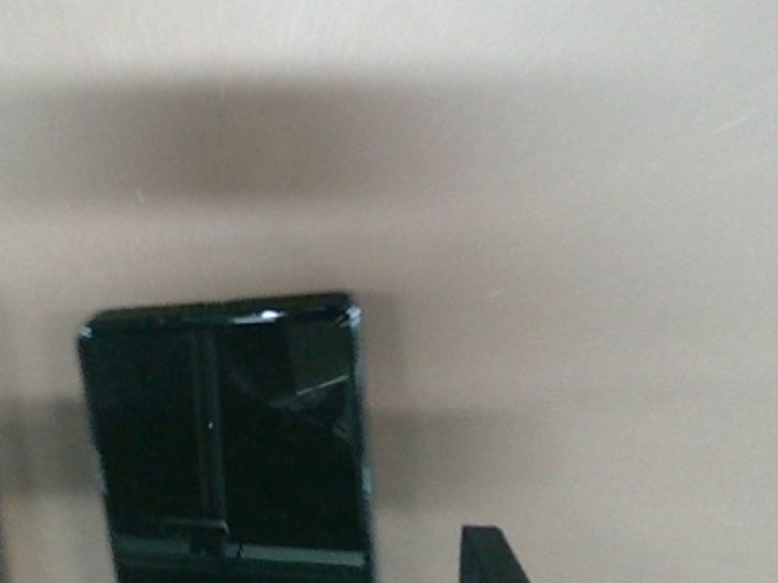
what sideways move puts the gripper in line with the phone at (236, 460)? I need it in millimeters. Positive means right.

-2

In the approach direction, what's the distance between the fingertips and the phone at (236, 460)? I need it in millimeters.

30

